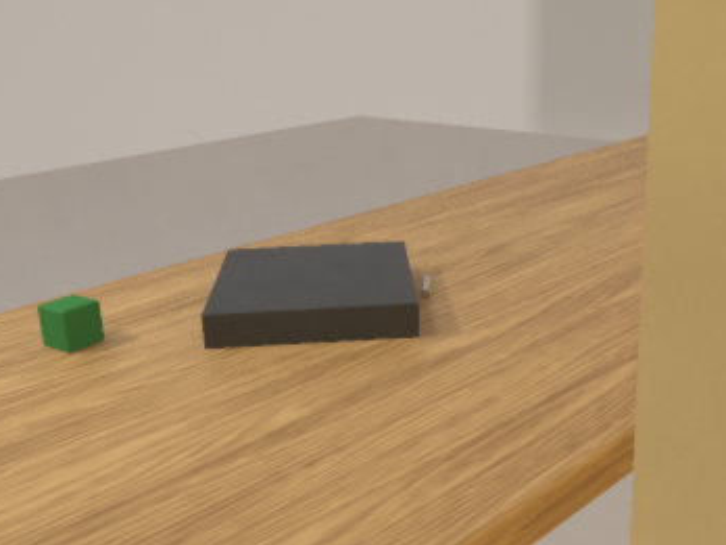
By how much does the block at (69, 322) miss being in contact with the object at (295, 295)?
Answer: Approximately 8 centimetres.
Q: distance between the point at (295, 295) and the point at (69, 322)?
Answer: Approximately 16 centimetres.
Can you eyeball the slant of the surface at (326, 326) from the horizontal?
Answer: Approximately 90 deg.
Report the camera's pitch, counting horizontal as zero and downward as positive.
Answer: Approximately 17 deg.
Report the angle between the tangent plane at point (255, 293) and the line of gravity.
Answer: Approximately 90 deg.
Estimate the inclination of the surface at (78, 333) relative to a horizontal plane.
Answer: Approximately 89 deg.
